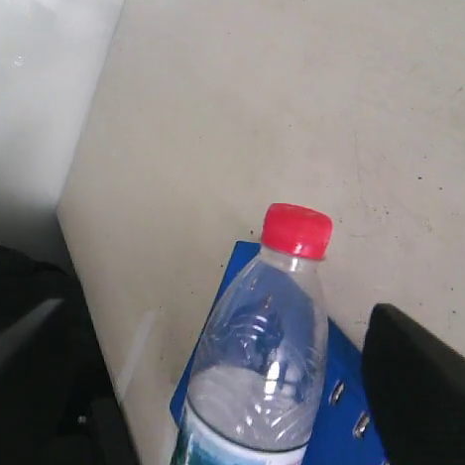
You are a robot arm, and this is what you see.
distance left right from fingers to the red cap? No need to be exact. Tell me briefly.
Estimate: 4 cm right.

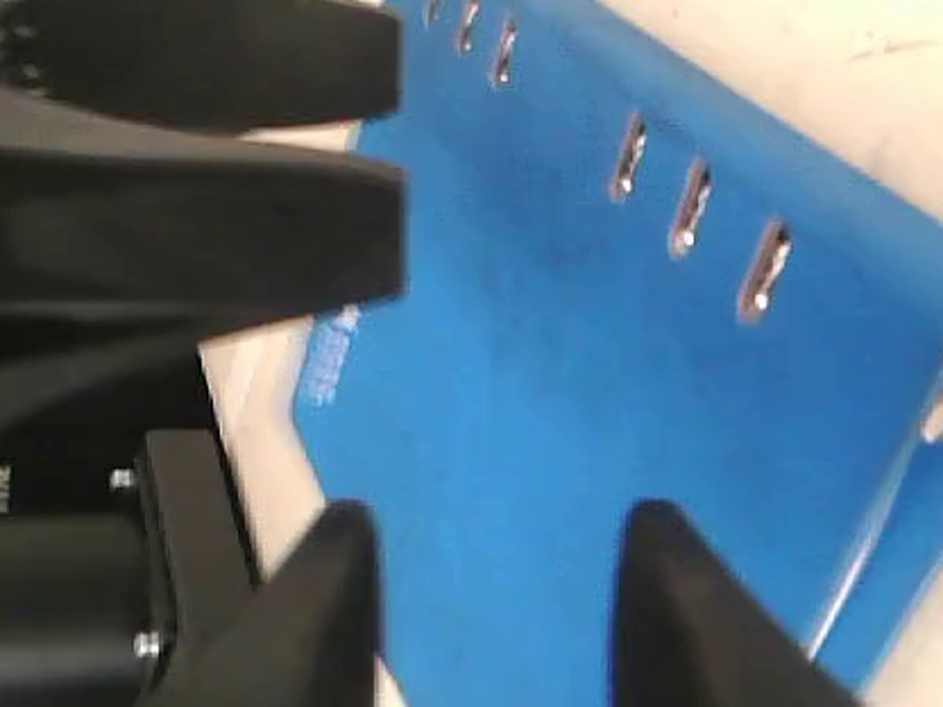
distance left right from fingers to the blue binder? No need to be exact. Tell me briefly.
Estimate: 3 cm right.

